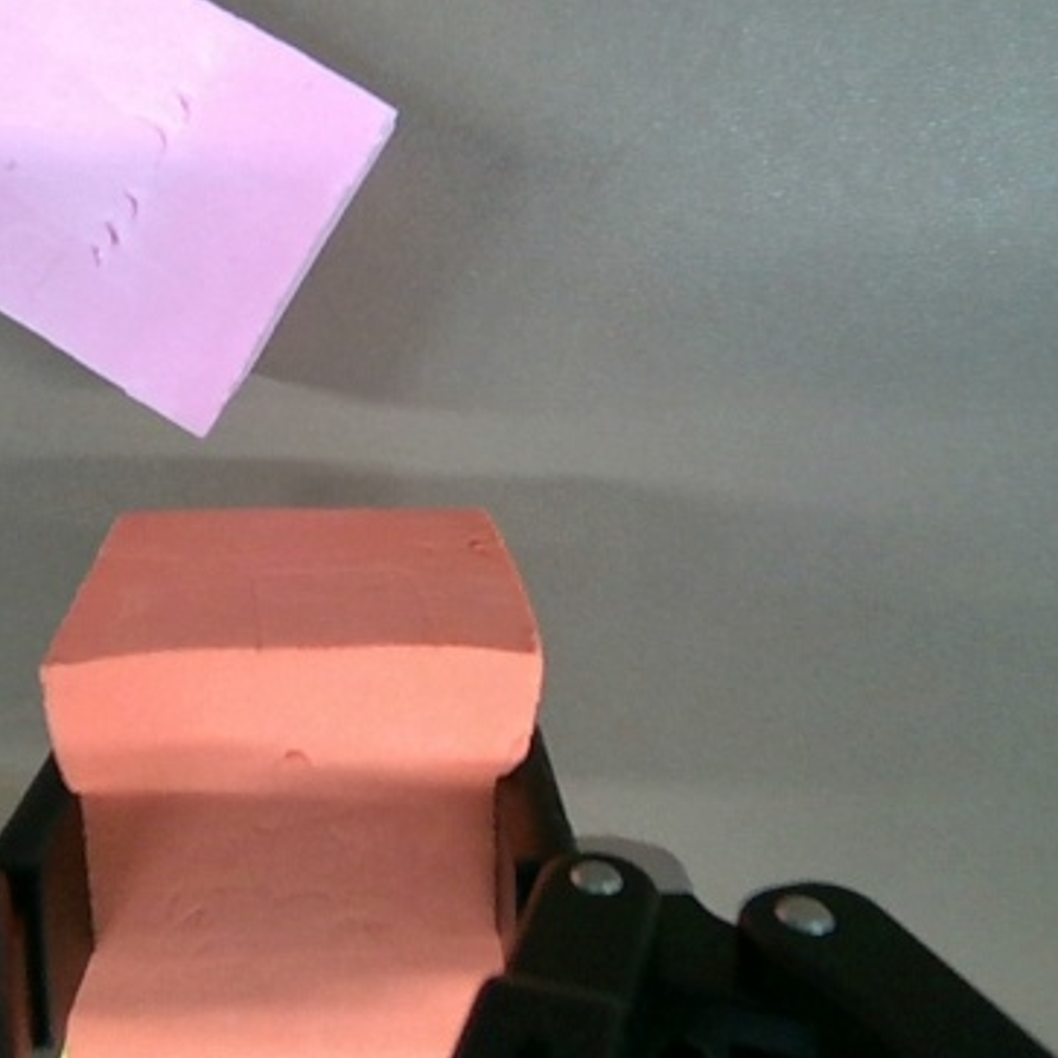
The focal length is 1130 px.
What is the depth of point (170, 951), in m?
0.14
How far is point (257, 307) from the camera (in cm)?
17.6
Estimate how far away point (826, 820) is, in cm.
25.3
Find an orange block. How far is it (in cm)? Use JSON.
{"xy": [292, 695], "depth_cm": 13.9}
